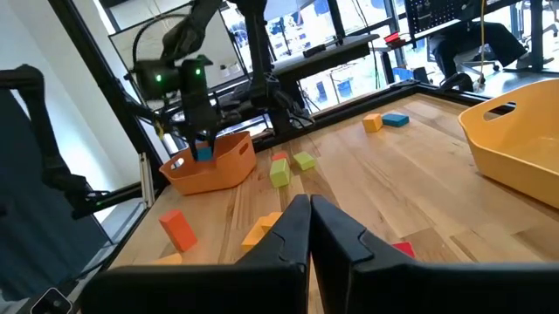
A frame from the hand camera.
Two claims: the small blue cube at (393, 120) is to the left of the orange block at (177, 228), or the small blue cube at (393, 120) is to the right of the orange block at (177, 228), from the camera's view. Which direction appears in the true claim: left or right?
right
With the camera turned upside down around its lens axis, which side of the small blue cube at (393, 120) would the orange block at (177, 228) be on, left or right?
right
